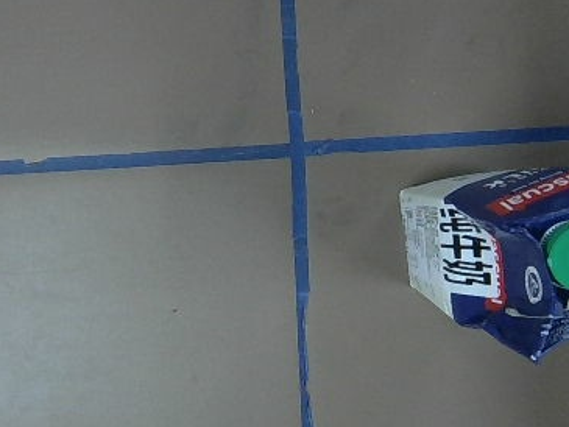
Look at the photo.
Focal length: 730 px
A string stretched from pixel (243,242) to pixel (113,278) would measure 9.6 centimeters.
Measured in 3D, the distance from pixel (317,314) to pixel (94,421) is 18.1 centimeters.
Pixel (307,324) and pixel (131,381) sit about 13.4 centimeters from each other.
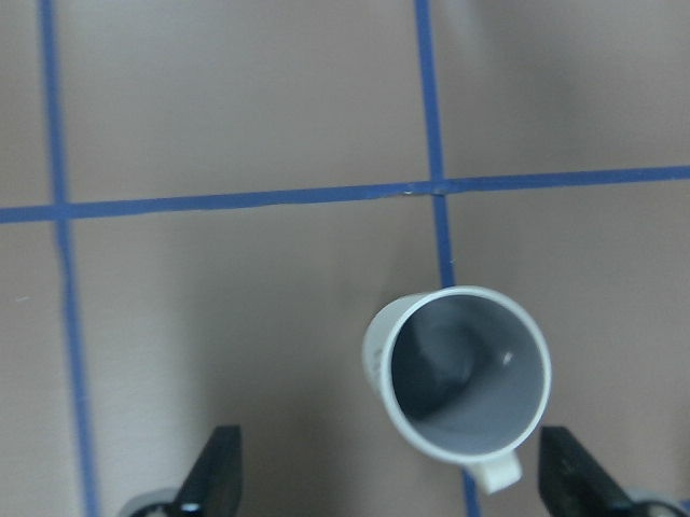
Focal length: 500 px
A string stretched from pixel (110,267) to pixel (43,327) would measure 5.4 centimeters.
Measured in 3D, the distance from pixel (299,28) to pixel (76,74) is 14.6 centimeters.
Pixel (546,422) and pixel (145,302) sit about 27.5 centimeters from each other.
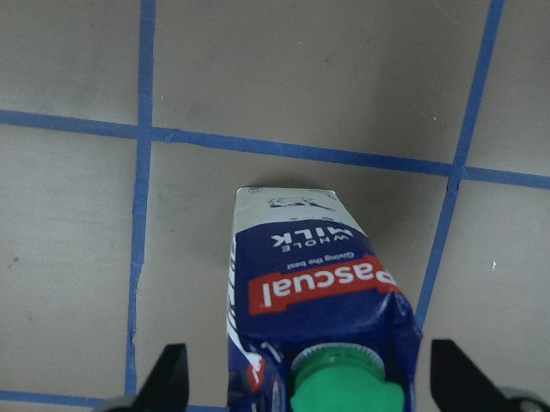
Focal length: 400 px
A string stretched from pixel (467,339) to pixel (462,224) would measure 10.9 centimeters.
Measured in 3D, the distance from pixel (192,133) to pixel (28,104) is 11.3 centimeters.
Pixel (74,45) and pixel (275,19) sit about 13.6 centimeters from each other.
